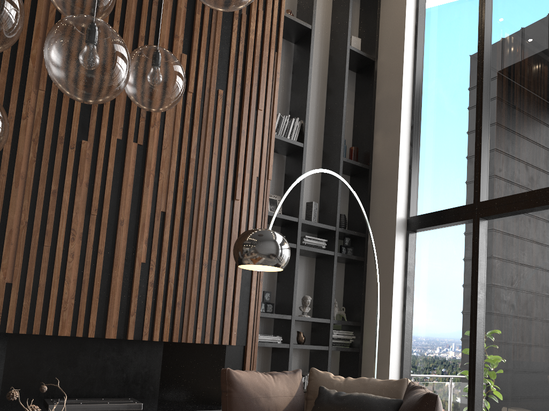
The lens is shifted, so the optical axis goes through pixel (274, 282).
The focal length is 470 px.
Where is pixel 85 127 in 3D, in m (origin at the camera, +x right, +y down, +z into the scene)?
(-1.48, -1.21, 3.68)

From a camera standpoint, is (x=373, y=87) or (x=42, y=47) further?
(x=373, y=87)

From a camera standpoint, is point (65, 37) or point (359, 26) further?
point (359, 26)

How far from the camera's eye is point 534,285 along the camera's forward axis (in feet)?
13.2

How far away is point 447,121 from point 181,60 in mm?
2817

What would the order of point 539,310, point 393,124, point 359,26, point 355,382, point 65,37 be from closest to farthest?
point 65,37 < point 355,382 < point 539,310 < point 393,124 < point 359,26

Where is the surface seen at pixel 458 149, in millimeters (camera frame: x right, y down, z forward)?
(1901, -1367, 4843)

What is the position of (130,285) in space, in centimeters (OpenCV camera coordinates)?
(-117, 3, 380)

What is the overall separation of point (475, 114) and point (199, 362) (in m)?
3.58

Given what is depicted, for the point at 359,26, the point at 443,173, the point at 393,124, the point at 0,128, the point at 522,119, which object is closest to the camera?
the point at 0,128

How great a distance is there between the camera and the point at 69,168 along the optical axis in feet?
11.7

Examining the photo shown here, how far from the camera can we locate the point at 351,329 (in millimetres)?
5431

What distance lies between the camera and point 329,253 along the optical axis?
5120 millimetres

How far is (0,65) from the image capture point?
3.39 metres

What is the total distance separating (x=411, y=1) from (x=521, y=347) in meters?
4.09

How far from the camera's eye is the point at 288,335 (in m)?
4.82

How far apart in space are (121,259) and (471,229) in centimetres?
329

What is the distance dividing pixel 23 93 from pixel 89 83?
265cm

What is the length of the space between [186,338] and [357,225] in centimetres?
260

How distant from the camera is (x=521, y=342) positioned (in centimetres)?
405

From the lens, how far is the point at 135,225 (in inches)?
151

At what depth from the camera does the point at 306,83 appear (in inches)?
201

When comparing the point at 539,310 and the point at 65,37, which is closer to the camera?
the point at 65,37
